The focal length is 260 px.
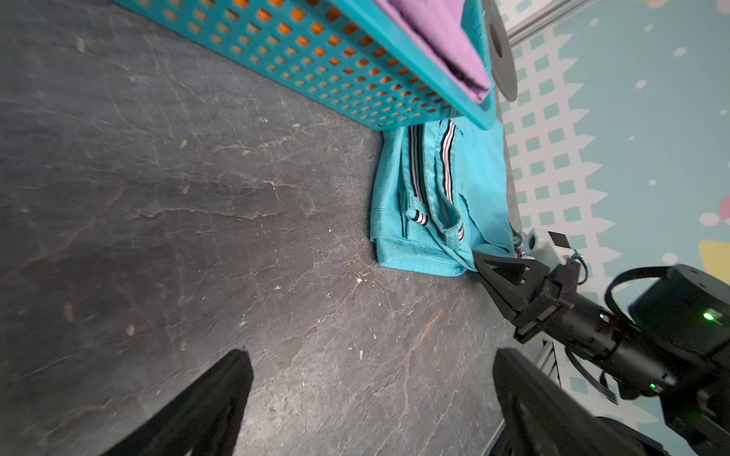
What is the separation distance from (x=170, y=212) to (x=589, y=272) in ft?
2.399

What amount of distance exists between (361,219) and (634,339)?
29.4 cm

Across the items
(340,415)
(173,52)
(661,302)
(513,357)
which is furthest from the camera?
(661,302)

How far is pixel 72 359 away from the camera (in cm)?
10.3

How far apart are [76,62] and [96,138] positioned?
3.4 centimetres

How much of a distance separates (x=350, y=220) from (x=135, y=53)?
162 mm

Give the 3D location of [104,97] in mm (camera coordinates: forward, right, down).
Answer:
(124, -128, -57)

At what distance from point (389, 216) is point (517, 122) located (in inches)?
24.28

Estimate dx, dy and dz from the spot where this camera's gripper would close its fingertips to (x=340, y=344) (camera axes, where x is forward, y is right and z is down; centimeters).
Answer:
(9.9, -2.1, 3.6)

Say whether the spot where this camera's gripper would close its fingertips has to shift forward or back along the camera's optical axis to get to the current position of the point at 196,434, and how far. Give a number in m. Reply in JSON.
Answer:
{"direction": "back", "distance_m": 0.019}

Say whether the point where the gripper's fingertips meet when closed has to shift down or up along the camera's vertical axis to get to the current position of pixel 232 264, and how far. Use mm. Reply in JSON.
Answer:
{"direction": "up", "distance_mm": 27}

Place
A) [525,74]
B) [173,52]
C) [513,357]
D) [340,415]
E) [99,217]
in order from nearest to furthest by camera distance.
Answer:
[513,357] < [99,217] < [173,52] < [340,415] < [525,74]

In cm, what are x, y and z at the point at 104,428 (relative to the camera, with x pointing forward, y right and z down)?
(10.6, -10.9, 8.0)

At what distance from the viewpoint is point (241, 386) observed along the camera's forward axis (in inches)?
3.87

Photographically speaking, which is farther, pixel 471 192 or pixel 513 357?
pixel 471 192

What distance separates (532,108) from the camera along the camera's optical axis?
0.649m

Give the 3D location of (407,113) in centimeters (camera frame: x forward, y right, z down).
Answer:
(21.9, 3.5, -8.8)

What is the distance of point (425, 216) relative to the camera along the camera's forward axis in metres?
0.272

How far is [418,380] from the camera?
0.250 m

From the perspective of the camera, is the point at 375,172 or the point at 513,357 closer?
the point at 513,357

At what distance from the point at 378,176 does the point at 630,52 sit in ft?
2.193

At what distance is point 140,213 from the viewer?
0.415 ft

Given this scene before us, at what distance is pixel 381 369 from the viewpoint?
0.219m

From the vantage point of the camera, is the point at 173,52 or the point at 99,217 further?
the point at 173,52

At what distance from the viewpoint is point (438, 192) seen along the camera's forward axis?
0.939 ft

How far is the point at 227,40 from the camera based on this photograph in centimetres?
15.1

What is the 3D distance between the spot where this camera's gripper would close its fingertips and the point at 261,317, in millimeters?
90
